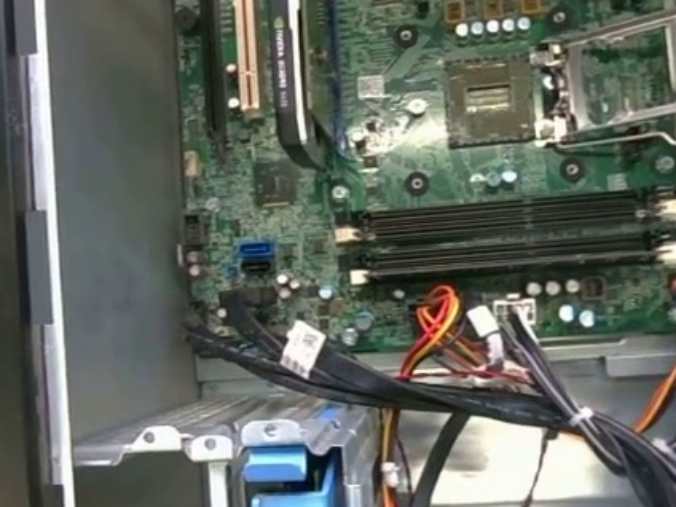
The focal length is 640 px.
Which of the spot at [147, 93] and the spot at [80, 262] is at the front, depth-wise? spot at [80, 262]
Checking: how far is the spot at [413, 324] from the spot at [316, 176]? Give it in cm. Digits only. 8.9
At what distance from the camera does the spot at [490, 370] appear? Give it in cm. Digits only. 24.9
